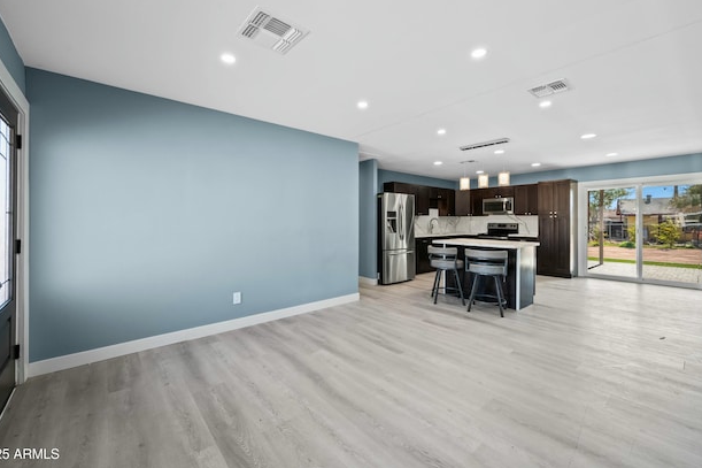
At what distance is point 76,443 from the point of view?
1.74 meters

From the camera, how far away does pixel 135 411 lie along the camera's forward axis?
205 centimetres

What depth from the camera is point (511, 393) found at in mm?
2274

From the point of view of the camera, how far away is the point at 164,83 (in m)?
2.84

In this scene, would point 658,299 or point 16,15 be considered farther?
point 658,299

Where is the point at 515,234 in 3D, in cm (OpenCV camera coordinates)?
(459, 0, 827)

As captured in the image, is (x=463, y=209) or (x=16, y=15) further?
(x=463, y=209)

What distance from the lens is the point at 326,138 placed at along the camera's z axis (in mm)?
4607

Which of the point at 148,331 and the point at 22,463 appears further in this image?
the point at 148,331

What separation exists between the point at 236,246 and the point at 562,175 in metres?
8.01

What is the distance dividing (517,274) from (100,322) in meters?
5.20

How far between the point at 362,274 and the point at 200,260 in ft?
12.7

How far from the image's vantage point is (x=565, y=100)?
3.33 m

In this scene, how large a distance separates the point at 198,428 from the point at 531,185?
8447mm

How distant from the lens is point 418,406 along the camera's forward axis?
2119mm

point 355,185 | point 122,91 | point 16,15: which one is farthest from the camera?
point 355,185

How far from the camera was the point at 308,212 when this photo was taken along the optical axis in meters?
4.35

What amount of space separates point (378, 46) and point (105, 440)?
3.30m

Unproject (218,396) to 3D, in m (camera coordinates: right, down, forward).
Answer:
(-1.02, 1.25, 2.24)

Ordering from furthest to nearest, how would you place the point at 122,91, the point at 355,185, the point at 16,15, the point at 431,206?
1. the point at 431,206
2. the point at 355,185
3. the point at 122,91
4. the point at 16,15

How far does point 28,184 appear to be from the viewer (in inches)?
97.1

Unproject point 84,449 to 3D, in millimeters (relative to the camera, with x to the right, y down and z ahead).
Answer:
(-1566, 1259, 1691)

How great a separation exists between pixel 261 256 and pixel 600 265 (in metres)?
8.25
